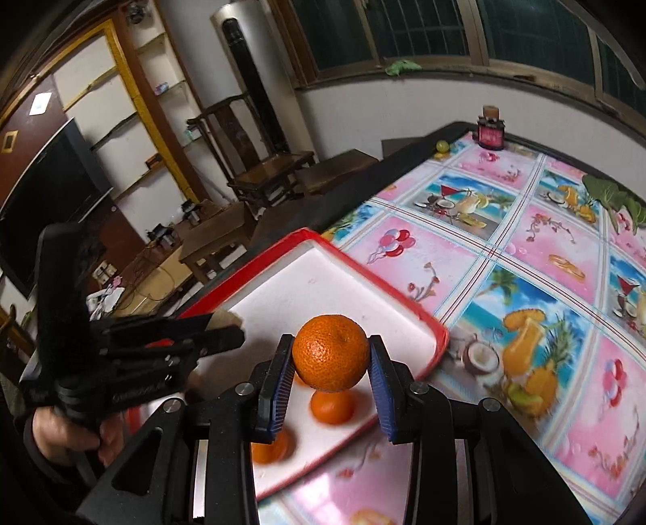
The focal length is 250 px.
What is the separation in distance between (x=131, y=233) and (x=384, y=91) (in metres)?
2.050

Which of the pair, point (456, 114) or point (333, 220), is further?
point (456, 114)

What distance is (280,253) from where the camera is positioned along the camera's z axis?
0.288m

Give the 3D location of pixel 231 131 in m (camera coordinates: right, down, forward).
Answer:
(-0.615, -0.923, 1.283)

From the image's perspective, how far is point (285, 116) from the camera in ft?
5.050

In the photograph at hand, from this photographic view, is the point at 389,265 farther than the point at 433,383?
Yes

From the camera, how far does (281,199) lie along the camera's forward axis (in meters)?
1.533

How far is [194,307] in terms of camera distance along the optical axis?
253 mm

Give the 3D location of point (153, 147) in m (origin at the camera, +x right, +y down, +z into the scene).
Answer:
(-1.304, -0.963, 1.303)

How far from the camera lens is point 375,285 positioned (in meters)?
0.221

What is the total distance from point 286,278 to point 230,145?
5.006 ft

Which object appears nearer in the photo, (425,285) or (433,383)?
(433,383)

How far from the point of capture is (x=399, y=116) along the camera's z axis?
1.217 metres

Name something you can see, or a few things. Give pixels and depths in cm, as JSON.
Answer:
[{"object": "tray", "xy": [424, 319], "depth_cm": 18.0}, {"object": "small jar", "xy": [491, 131], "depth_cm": 34.3}]

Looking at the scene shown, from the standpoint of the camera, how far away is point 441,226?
0.891ft

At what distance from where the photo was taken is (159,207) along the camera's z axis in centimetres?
155.3

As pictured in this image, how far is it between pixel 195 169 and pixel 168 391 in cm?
198.4

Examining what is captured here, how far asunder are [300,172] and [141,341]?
1204 millimetres
